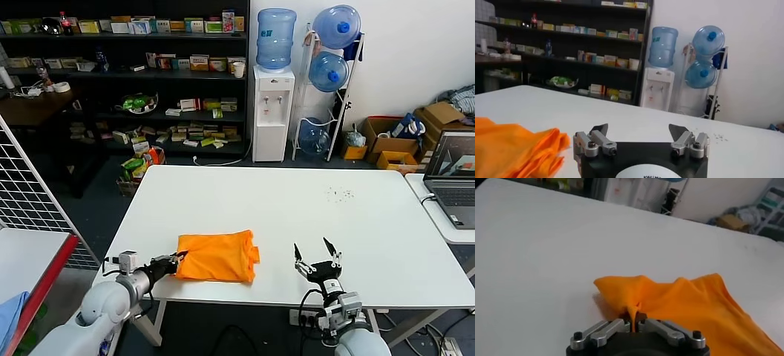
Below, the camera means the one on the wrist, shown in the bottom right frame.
**Question:** Find the distance between the fabric at <687, 307> and the camera. Give it in inches.
**Answer:** Roughly 11.7 inches.

**Question:** Distance of the spot at pixel <699, 182> from the lens, in inches?
**Answer:** Roughly 82.6 inches.

**Question:** In this picture, how far from the camera is the spot at pixel <528, 306>, in inches?
**Answer:** Roughly 8.9 inches.

**Question:** Find how much deeper the spot at pixel <680, 228> is than the spot at pixel <592, 263> in this image. Give it in inches.
**Answer:** Roughly 12.0 inches.

**Question:** Based on this photo, what's the distance between the fabric at <687, 307> and the spot at pixel <746, 241>, in inches?
**Answer:** Roughly 24.9 inches.

**Question:** which one closer to camera, the spot at pixel <746, 241> or the spot at pixel <499, 200>?
**Answer:** The spot at pixel <499, 200>.

